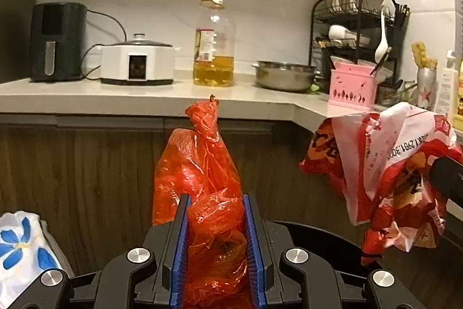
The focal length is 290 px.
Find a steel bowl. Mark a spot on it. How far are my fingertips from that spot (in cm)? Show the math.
Where the fingertips would meet: at (217, 206), depth ≈ 13.1 cm
Steel bowl: at (285, 74), depth ≈ 108.0 cm
Ahead = object depth − fingertip depth = 108.0 − 13.1 = 94.9 cm
Right of the fingertips ≈ 26.2 cm
Down from the fingertips ≈ -25.4 cm
Straight-line distance = √(ahead² + right² + down²) = √(94.9² + 26.2² + (-25.4)²) = 101.7 cm
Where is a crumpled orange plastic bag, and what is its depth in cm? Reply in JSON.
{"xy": [206, 179], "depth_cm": 12.9}
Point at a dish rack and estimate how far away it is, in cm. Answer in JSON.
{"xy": [361, 19], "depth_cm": 95.3}
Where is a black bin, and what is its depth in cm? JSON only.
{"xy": [315, 237], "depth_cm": 30.4}
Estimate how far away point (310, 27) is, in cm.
130.1
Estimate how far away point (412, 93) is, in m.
0.890
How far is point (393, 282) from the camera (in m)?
0.061
